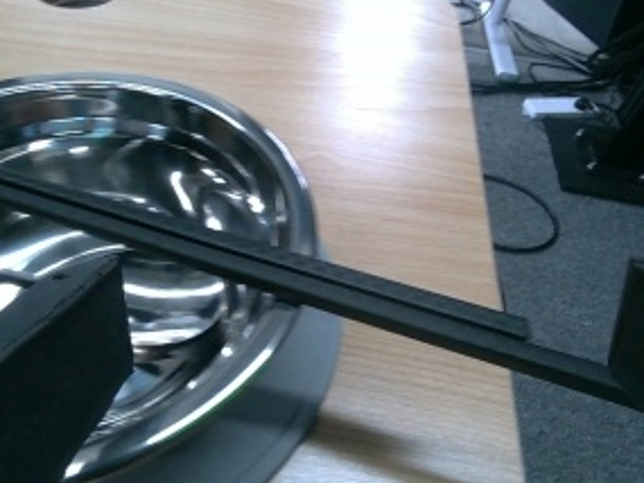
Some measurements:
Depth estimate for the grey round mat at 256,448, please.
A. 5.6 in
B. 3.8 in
A.
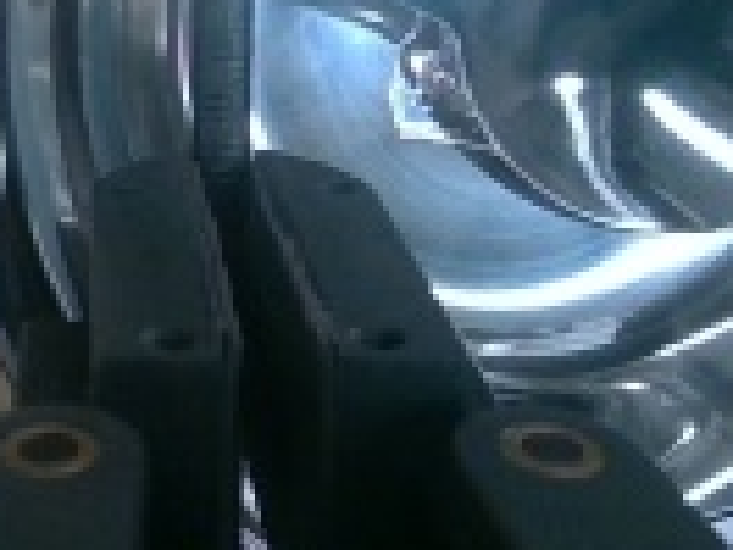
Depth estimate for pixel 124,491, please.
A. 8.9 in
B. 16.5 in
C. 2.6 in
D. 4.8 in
C.
